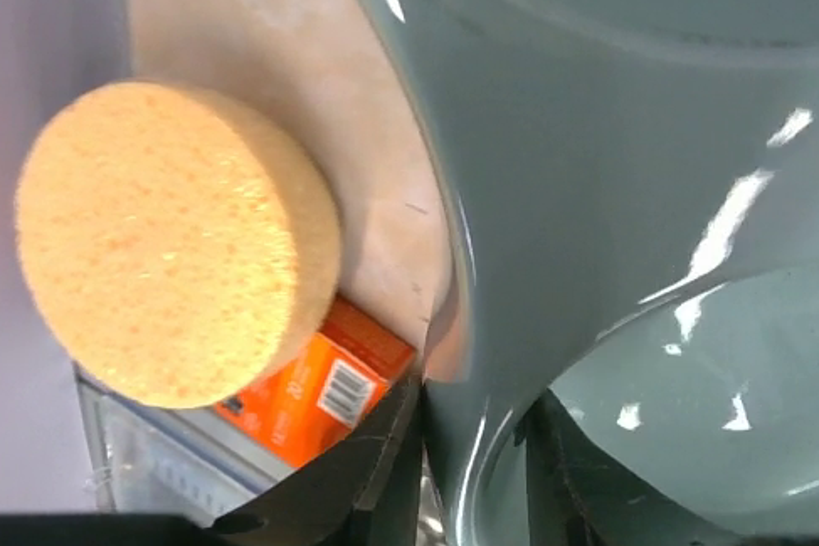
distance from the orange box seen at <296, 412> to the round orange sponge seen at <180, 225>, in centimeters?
Estimated: 10.6 centimeters.
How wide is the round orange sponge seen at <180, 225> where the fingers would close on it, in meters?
About 0.110 meters.
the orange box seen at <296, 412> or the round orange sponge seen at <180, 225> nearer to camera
Pretty sure it's the round orange sponge.
